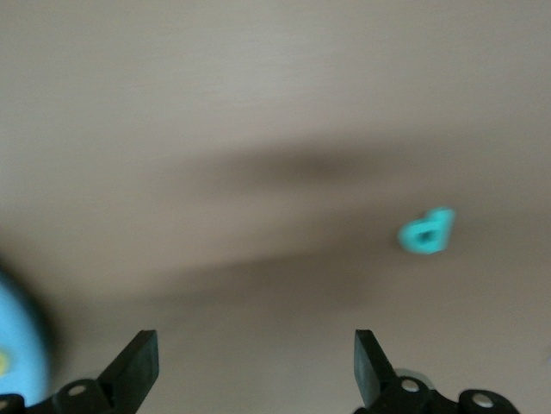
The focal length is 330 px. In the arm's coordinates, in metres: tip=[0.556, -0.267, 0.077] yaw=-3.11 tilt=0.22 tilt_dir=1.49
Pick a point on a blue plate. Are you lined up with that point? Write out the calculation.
Blue plate: pixel (17, 336)
Going straight down, the gripper lands at: (266, 260)
Offset right in the picture ≈ -0.182 m
Offset up in the picture ≈ -0.047 m
Picture right, in the arm's axes = (cos(yaw), sin(yaw)) = (cos(-3.11), sin(-3.11)) = (-1.000, -0.032)
Picture up, in the arm's axes = (-sin(yaw), cos(yaw)) = (0.032, -1.000)
Move = offset right × picture right + offset up × picture up = -0.182 × (-1.000, -0.032) + (-0.047) × (0.032, -1.000) = (0.180, 0.053) m
New position = tip + move = (0.556, -0.267) + (0.180, 0.053) = (0.736, -0.214) m
Distance to move = √(0.180² + 0.053²) = 0.188 m
Lined up (within 0.02 m)? 0.188 ≥ 0.02, so no
